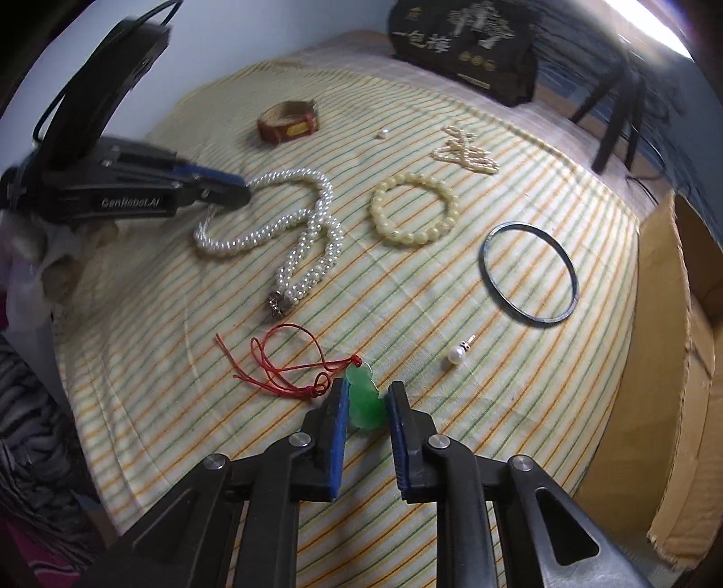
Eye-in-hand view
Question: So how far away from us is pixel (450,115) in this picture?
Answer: Approximately 8.1 in.

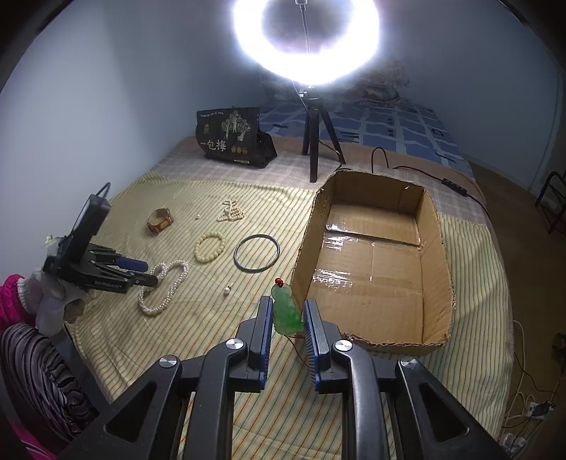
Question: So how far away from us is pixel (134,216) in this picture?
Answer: Approximately 17.0 in.

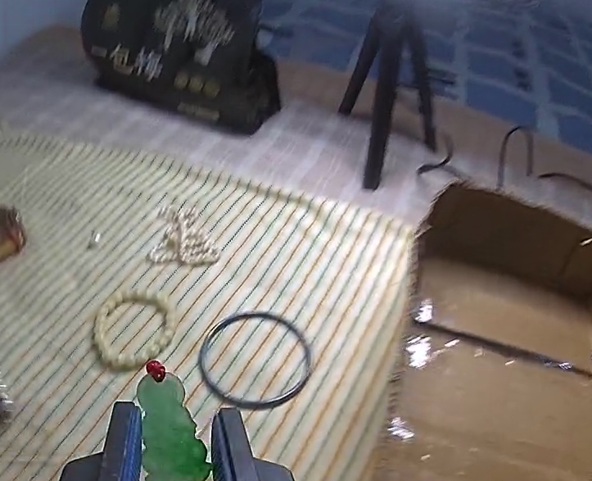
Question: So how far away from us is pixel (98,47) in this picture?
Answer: Approximately 20.4 in.

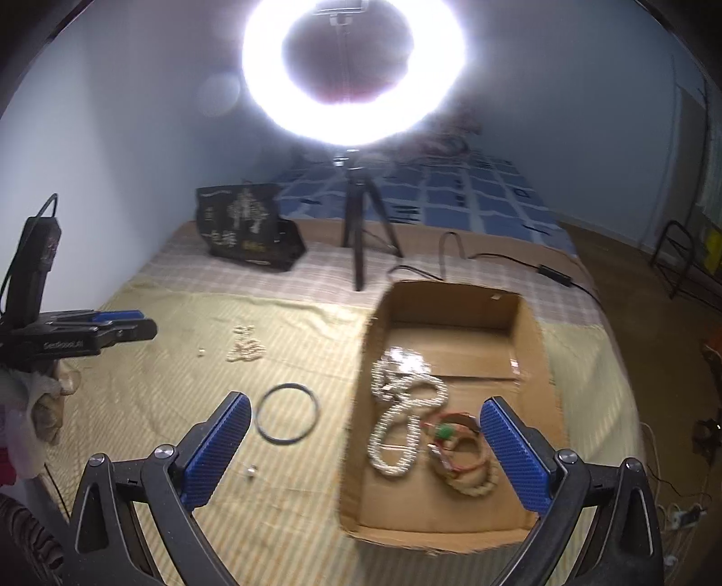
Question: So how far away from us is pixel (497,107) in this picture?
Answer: Approximately 40.9 in.

